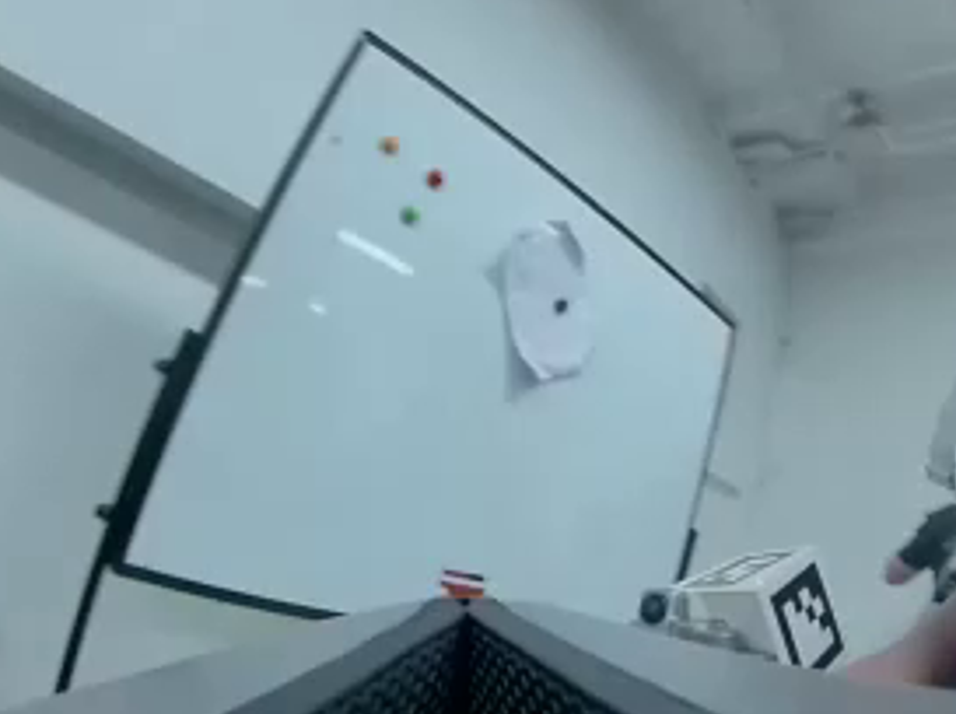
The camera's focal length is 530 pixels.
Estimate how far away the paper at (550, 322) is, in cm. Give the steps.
Physical span: about 30.6 cm
Edges: (533, 228), (560, 377)
Apparent span = sqrt((560 - 533)^2 + (377 - 228)^2) = 151 px
Distance from the camera = focal length * physical span / apparent span = 530 * 30.6 / 151 = 107.4 cm
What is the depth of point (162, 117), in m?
0.980
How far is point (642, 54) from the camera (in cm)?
205.6
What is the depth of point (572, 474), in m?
1.106
